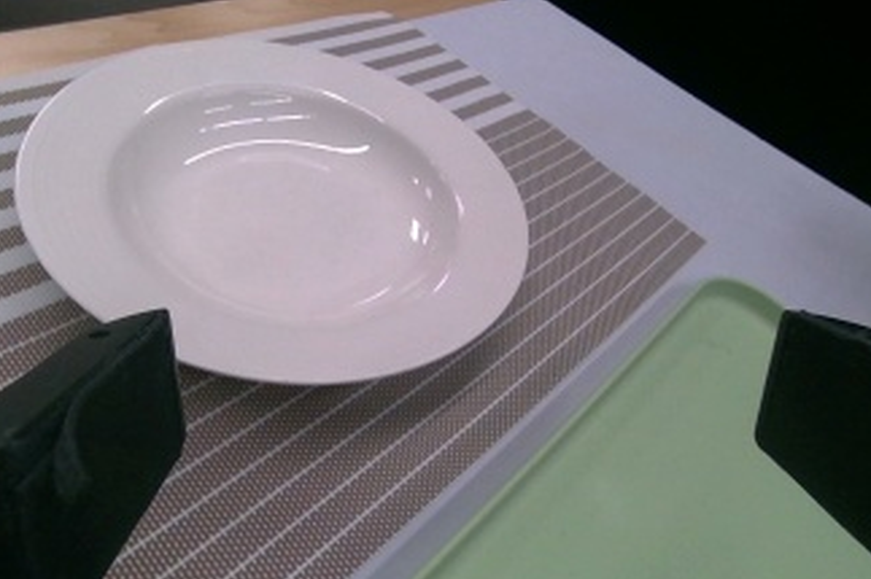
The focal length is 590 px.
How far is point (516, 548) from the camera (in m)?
0.209
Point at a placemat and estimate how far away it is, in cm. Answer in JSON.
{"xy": [314, 464], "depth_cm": 21.3}
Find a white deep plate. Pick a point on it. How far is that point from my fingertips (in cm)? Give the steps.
Where the fingertips would meet: pixel (459, 331), depth: about 11.2 cm
White deep plate: pixel (257, 192), depth: about 28.3 cm
Forward = object depth - fingertip depth = 28.3 - 11.2 = 17.1 cm
Right of the fingertips: about -8.2 cm
Down from the fingertips: about -6.4 cm
Straight-line distance = sqrt(forward^2 + right^2 + down^2) = sqrt(17.1^2 + (-8.2)^2 + (-6.4)^2) = 20.0 cm
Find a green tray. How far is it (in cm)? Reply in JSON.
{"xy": [651, 539], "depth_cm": 22.6}
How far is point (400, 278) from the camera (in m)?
0.265
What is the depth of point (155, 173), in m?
0.261
